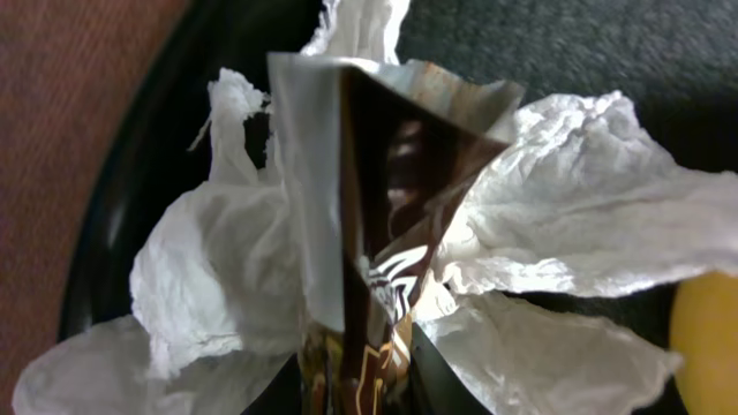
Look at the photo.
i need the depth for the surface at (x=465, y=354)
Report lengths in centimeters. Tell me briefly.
The depth of the surface at (x=465, y=354) is 9.8 cm.
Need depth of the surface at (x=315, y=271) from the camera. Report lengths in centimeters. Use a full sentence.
The photo places the surface at (x=315, y=271) at a depth of 7.2 cm.
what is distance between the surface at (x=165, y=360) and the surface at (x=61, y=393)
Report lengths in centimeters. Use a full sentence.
The surface at (x=165, y=360) and the surface at (x=61, y=393) sit about 2.3 cm from each other.
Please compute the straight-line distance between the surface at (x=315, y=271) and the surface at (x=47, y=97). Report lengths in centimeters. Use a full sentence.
From the surface at (x=315, y=271) to the surface at (x=47, y=97) it is 8.8 cm.
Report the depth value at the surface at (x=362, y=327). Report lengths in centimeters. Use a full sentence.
In this image, the depth of the surface at (x=362, y=327) is roughly 7.0 cm.
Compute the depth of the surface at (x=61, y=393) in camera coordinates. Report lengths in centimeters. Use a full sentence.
Along the camera's viewing axis, the surface at (x=61, y=393) is 8.8 cm out.
